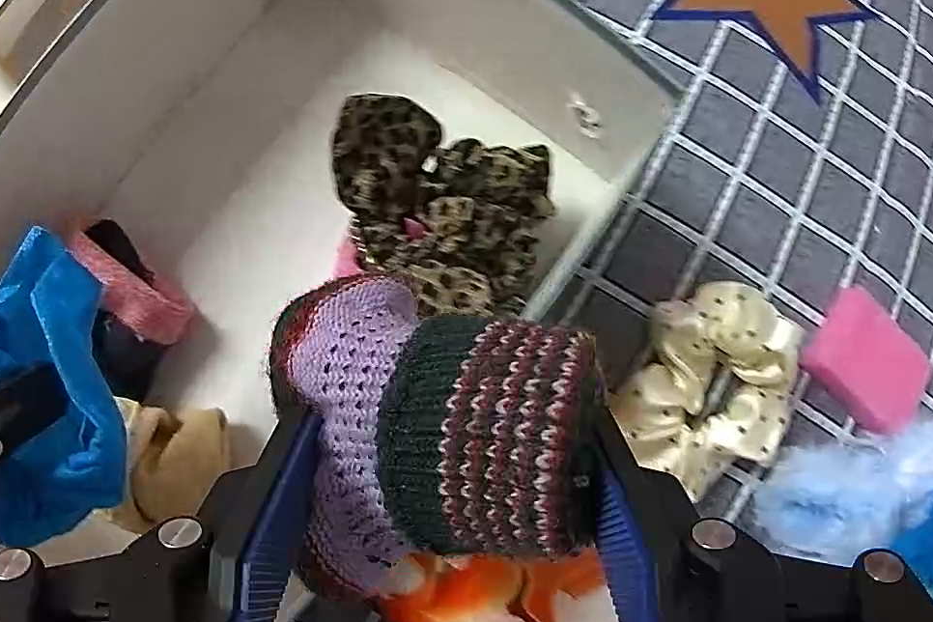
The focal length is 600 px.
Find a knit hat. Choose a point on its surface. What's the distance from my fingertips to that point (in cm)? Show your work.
Where the fingertips would meet: pixel (453, 431), depth: about 12.9 cm
Knit hat: pixel (487, 461), depth: about 9.1 cm
Ahead = object depth - fingertip depth = 9.1 - 12.9 = -3.8 cm
Right of the fingertips: about 0.5 cm
Down from the fingertips: about -0.6 cm
Total distance = sqrt(ahead^2 + right^2 + down^2) = sqrt((-3.8)^2 + 0.5^2 + (-0.6)^2) = 3.9 cm
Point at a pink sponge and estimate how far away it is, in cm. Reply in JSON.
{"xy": [862, 356], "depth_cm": 22.7}
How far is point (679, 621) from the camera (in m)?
0.062
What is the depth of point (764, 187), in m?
0.268
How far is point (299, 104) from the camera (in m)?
0.278
